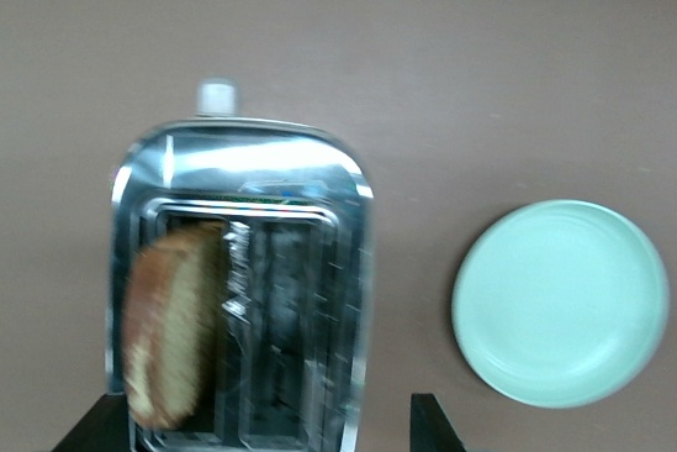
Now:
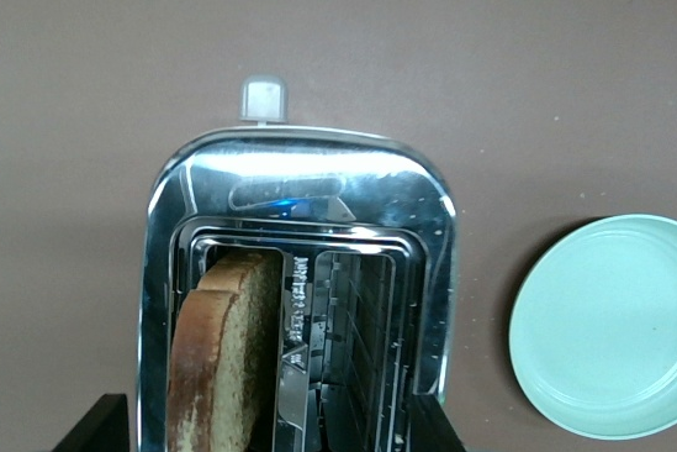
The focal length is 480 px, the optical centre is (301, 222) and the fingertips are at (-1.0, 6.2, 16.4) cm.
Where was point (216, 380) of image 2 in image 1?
[166, 317]
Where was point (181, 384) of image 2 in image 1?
[135, 317]
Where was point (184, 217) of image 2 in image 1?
[144, 192]
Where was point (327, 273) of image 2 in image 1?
[265, 241]
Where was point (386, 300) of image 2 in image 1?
[314, 262]
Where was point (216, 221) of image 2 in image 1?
[171, 195]
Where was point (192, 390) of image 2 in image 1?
[145, 323]
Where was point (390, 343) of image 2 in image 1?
[318, 298]
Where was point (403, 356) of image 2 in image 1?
[329, 309]
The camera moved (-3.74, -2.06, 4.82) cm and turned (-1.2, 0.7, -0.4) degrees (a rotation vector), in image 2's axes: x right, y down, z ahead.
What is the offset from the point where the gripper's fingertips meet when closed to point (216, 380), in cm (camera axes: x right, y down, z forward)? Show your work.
In image 1: (166, 317)
Lens distortion: small
With the camera's turn undone = (166, 317) rotated by (1.2, -0.7, 0.4) degrees = (160, 306)
Disparity in y = 306 - 380 = -74 px
Pixels from centre = 306 - 222 = 84 px
Depth = (focal length * move down - pixels from centre * move ahead) / disparity = (480 * (-2.06) - 84 * 4.82) / (-74) = (-988.8 - 404.88) / (-74) = -1393.68 / (-74) = 18.8 cm
Right of the camera = (x - centre x) * depth / focal length = (216 - 301) * 18.8 / 480 = -3.3 cm
Down from the camera = (y - centre y) * depth / focal length = (380 - 222) * 18.8 / 480 = 6.2 cm
Offset = (right, down, depth) - fingertips = (-3.3, 6.2, 18.8) - (-1.0, 6.2, 16.4) = (-2.3, 0.0, 2.4) cm
Between the fingers? no
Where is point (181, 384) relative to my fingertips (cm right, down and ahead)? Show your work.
In image 1: (135, 317)
Lens distortion: small
With the camera's turn undone = (135, 317) rotated by (1.2, -0.7, 0.4) degrees = (128, 306)
Disparity in y = 306 - 384 = -78 px
Pixels from centre = 306 - 222 = 84 px
Depth = (focal length * move down - pixels from centre * move ahead) / disparity = (480 * (-2.06) - 84 * 4.82) / (-78) = (-988.8 - 404.88) / (-78) = -1393.68 / (-78) = 17.9 cm
Right of the camera = (x - centre x) * depth / focal length = (181 - 301) * 17.9 / 480 = -4.5 cm
Down from the camera = (y - centre y) * depth / focal length = (384 - 222) * 17.9 / 480 = 6.0 cm
Offset = (right, down, depth) - fingertips = (-4.5, 6.0, 17.9) - (-1.0, 6.2, 16.4) = (-3.5, -0.2, 1.5) cm
Between the fingers? maybe
